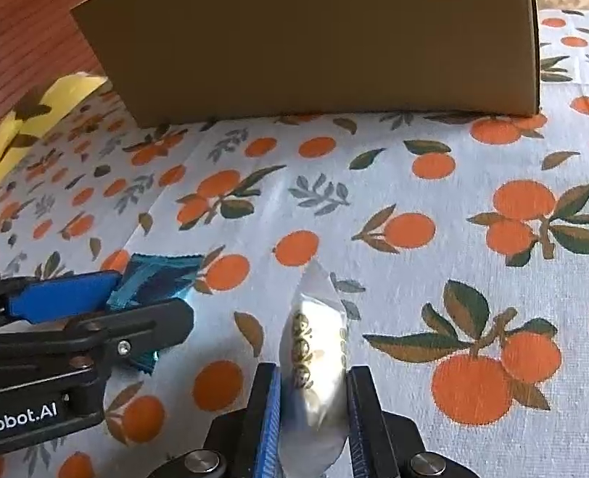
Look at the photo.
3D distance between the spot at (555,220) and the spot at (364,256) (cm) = 8.0
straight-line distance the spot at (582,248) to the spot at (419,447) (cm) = 11.1
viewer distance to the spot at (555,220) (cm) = 15.7
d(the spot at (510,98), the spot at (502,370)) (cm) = 14.6
